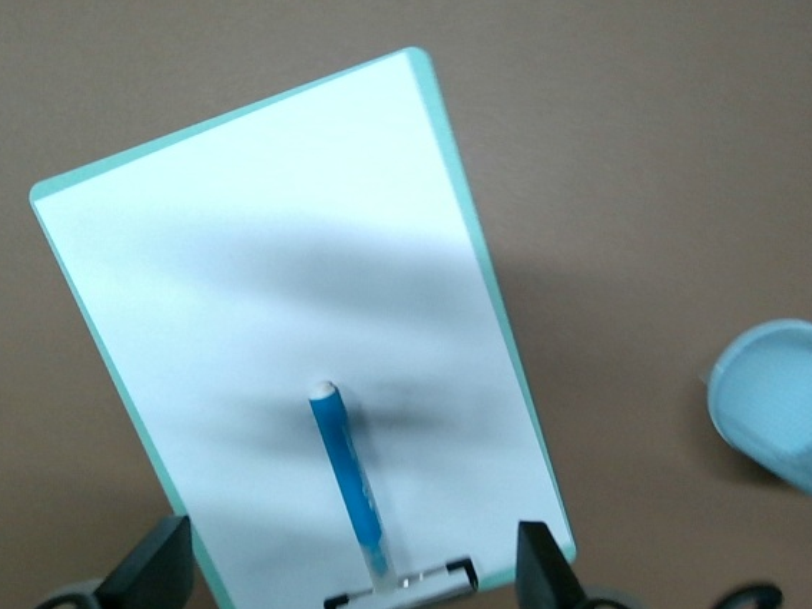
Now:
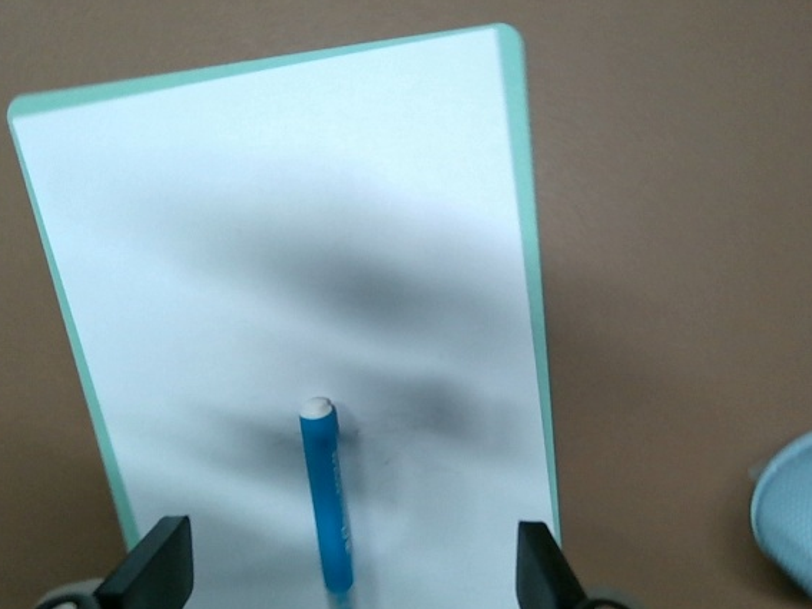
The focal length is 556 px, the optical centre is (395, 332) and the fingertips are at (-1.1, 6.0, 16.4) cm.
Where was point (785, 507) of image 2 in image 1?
[738, 402]
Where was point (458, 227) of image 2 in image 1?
[414, 233]
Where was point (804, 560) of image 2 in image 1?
[765, 446]
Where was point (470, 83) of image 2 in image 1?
[395, 102]
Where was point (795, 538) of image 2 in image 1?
[753, 427]
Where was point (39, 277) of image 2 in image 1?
[76, 325]
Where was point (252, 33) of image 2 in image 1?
[212, 95]
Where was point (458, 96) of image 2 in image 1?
[388, 115]
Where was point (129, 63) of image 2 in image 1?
[119, 139]
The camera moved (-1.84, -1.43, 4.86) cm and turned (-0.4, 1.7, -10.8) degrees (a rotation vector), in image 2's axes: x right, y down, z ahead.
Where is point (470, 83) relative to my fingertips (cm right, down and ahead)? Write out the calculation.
Match in image 1: (395, 102)
Lens distortion: small
Corrected for the turn = (395, 102) rotated by (0.4, -1.7, 10.8) degrees = (422, 100)
Shift in x = 422 - 470 = -48 px
Pixels from centre = 422 - 395 = 27 px
Depth = (focal length * move right - pixels from centre * move ahead) / shift = (556 * (-1.84) - 27 * 4.86) / (-48) = (-1023.04 - 131.22) / (-48) = -1154.26 / (-48) = 24.0 cm
Right of the camera = (x - centre x) * depth / focal length = (470 - 395) * 24.0 / 556 = 3.2 cm
Down from the camera = (y - centre y) * depth / focal length = (83 - 332) * 24.0 / 556 = -10.7 cm
Offset = (right, down, depth) - fingertips = (3.2, -10.7, 24.0) - (-1.1, 6.0, 16.4) = (4.3, -16.7, 7.6) cm
If I closed now, would that point be between the fingertips? no
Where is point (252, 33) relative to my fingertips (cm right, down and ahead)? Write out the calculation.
Match in image 1: (212, 95)
Lens distortion: small
Corrected for the turn = (212, 95) rotated by (0.4, -1.7, 10.8) degrees = (242, 56)
Shift in y = 56 - 33 = 23 px
Pixels from centre = 56 - 332 = -276 px
Depth = (focal length * move down - pixels from centre * move ahead) / shift = (556 * (-1.43) - (-276) * 4.86) / 23 = (-795.08 - (-1341.36)) / 23 = 546.28 / 23 = 23.8 cm
Right of the camera ≈ -6.2 cm
Down from the camera ≈ -13.0 cm
Offset = (right, down, depth) - fingertips = (-6.2, -13.0, 23.8) - (-1.1, 6.0, 16.4) = (-5.1, -19.0, 7.4) cm
If I closed now, would that point be between the fingertips? no
